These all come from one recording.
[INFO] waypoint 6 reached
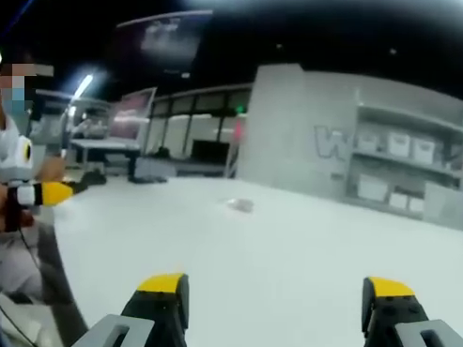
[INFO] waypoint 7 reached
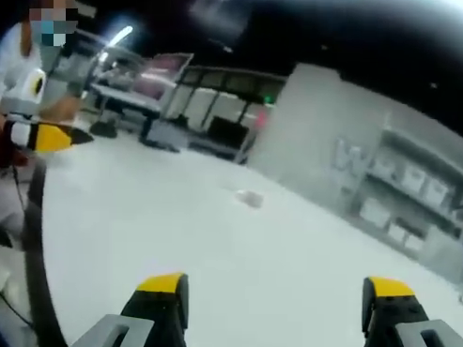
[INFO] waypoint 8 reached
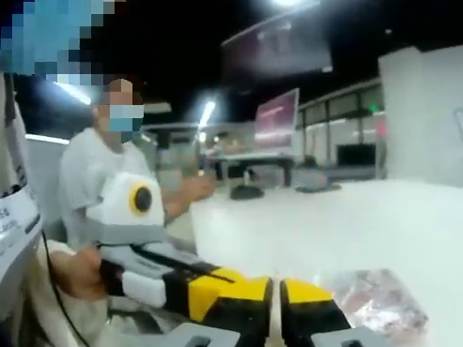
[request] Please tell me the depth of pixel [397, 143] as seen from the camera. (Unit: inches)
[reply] 90.1 inches.
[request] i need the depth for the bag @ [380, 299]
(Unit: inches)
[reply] 4.0 inches.
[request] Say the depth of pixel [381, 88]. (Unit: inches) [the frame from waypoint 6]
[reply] 98.3 inches.
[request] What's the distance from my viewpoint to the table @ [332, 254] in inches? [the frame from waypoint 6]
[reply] 12.2 inches.
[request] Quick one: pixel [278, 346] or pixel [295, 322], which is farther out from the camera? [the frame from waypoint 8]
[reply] Pixel [278, 346].
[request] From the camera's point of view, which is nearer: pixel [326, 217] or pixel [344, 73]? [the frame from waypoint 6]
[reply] Pixel [326, 217].
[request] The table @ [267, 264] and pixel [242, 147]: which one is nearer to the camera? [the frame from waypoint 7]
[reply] The table @ [267, 264].
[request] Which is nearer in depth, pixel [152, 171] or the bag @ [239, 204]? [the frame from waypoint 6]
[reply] The bag @ [239, 204].
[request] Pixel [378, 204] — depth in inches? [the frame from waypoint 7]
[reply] 87.5 inches.
